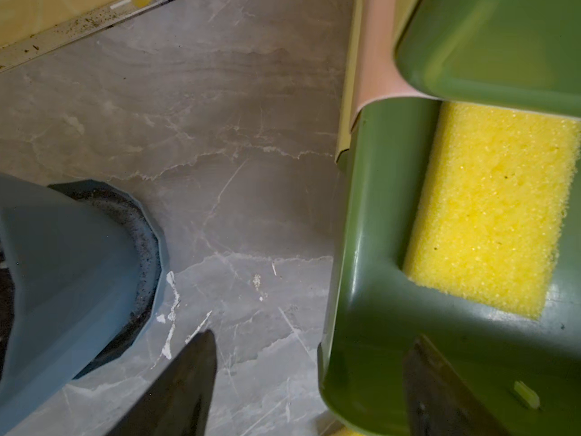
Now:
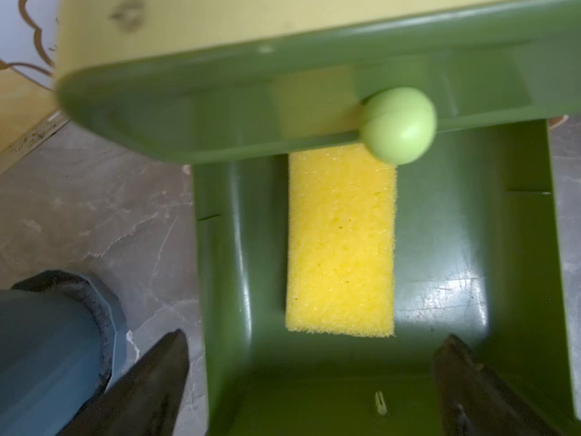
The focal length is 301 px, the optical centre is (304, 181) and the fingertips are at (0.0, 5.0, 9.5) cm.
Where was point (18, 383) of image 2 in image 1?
[70, 307]
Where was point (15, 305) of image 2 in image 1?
[65, 210]
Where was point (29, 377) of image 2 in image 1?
[80, 302]
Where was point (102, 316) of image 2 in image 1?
[143, 248]
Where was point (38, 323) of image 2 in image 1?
[89, 239]
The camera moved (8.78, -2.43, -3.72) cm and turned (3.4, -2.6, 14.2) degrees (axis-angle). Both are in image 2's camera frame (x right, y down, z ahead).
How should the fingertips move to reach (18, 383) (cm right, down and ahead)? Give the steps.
In image 1: (70, 307)
Lens distortion: small
Corrected for the turn = (70, 307) rotated by (-3.4, 2.6, -14.2) degrees = (124, 377)
Shift in x = 124 - 18 = 106 px
Pixels from centre = 124 - 304 = -180 px
Depth = (focal length * move right - pixels from centre * move ahead) / shift = (301 * 8.78 - (-180) * (-3.72)) / 106 = (2642.78 - 669.6) / 106 = 1973.18 / 106 = 18.6 cm
Right of the camera ~ -17.8 cm
Down from the camera ~ 11.8 cm
Offset = (right, down, depth) - fingertips = (-17.8, 11.8, 18.6) - (0.0, 5.0, 9.5) = (-17.8, 6.8, 9.1) cm
Would closing now pinch that exact spot? no
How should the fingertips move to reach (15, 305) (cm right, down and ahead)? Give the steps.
In image 1: (65, 210)
Lens distortion: small
Corrected for the turn = (65, 210) rotated by (-3.4, 2.6, -14.2) degrees = (100, 282)
Shift in x = 100 - 15 = 85 px
Pixels from centre = 100 - 304 = -204 px
Depth = (focal length * move right - pixels from centre * move ahead) / shift = (301 * 8.78 - (-204) * (-3.72)) / 85 = (2642.78 - 758.88) / 85 = 1883.9 / 85 = 22.2 cm
Right of the camera ~ -21.4 cm
Down from the camera ~ 8.6 cm
Offset = (right, down, depth) - fingertips = (-21.4, 8.6, 22.2) - (0.0, 5.0, 9.5) = (-21.4, 3.6, 12.7) cm
Would closing now pinch that exact spot? no
